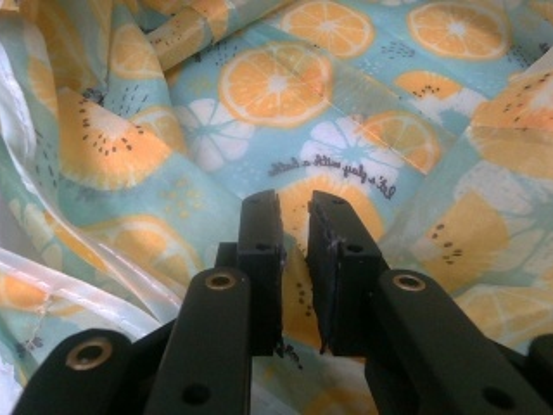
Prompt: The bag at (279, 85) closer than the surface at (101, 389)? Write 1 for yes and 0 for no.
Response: 0

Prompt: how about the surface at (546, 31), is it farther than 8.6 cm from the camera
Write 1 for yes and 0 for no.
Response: 1

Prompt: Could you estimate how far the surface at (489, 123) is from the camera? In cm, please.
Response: 8.8

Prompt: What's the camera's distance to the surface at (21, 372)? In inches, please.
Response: 3.5

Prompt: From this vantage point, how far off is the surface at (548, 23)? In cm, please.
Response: 18.7

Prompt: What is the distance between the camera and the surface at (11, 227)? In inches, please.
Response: 5.4

